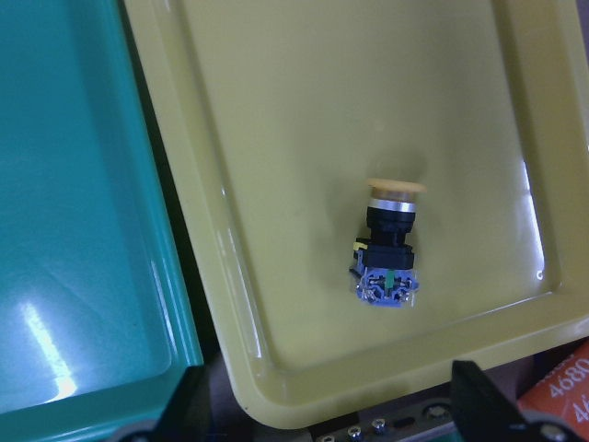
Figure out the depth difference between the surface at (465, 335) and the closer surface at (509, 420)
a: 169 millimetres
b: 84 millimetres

a

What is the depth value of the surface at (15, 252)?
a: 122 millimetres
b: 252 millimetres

b

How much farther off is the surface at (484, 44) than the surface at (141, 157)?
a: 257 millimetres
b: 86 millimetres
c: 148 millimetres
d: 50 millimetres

d

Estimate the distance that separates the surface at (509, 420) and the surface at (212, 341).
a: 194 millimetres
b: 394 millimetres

a

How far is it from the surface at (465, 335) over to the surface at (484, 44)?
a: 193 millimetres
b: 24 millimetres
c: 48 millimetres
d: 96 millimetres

a

